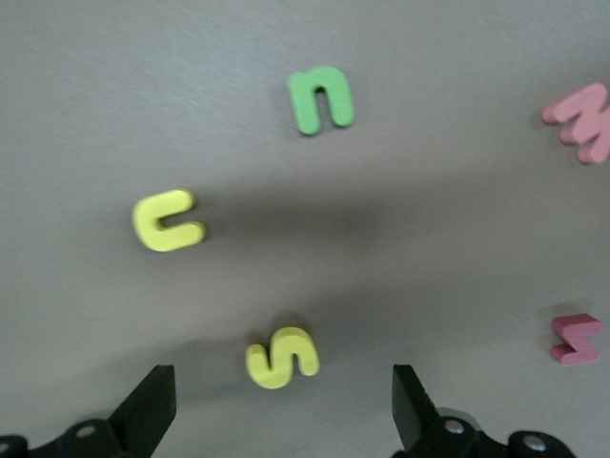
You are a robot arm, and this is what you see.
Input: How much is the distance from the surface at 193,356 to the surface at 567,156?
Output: ~7.8 inches
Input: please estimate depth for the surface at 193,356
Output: ~6.7 inches
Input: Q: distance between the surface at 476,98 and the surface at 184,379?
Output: ~7.2 inches
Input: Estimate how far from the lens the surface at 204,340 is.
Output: ~6.7 inches
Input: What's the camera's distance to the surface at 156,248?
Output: ~6.0 inches
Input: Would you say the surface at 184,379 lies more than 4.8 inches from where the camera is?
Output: Yes
